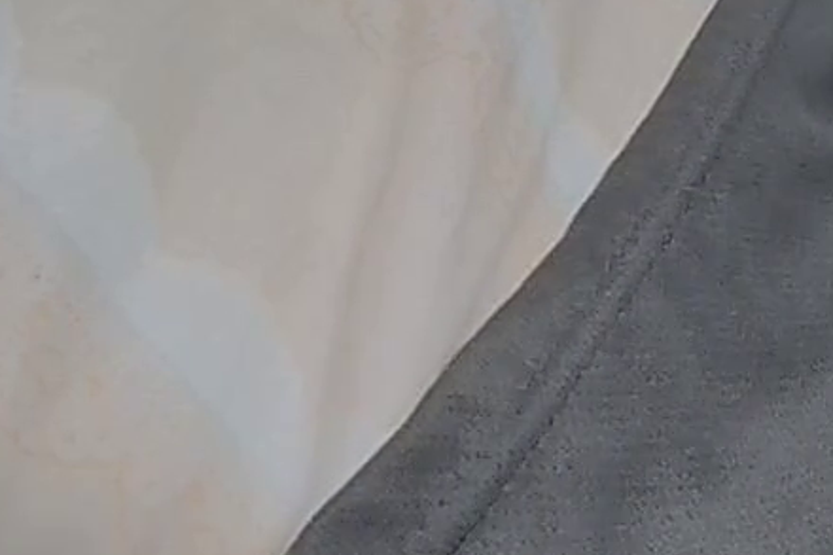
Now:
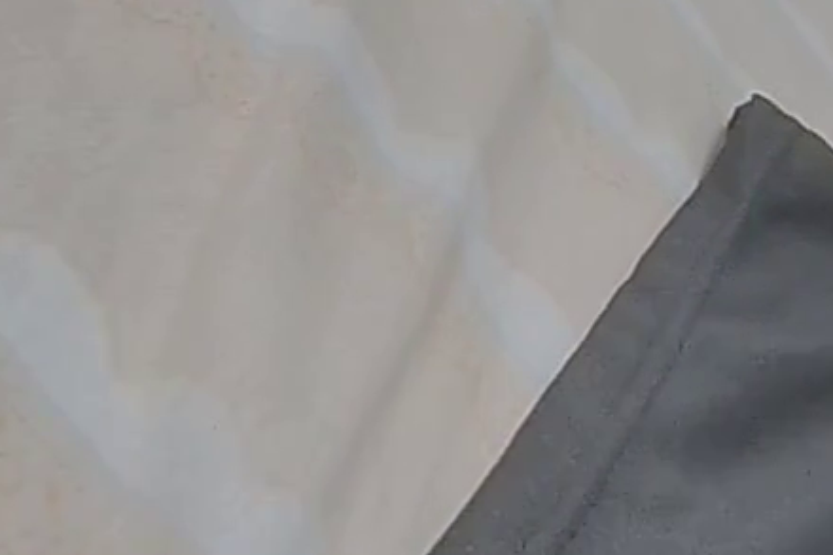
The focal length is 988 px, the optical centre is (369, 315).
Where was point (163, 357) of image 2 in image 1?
out of view
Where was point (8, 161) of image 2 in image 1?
out of view
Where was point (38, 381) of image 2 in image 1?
out of view
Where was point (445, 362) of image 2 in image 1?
out of view
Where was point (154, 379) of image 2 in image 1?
out of view
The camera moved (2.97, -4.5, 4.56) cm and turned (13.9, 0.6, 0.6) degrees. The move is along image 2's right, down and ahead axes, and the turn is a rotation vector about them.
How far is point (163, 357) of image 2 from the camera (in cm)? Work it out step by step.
In image 1: out of view, so can't triangulate
Depth ≈ 13.4 cm
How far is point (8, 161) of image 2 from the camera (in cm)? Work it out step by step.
In image 1: out of view, so can't triangulate
Depth ≈ 13.8 cm
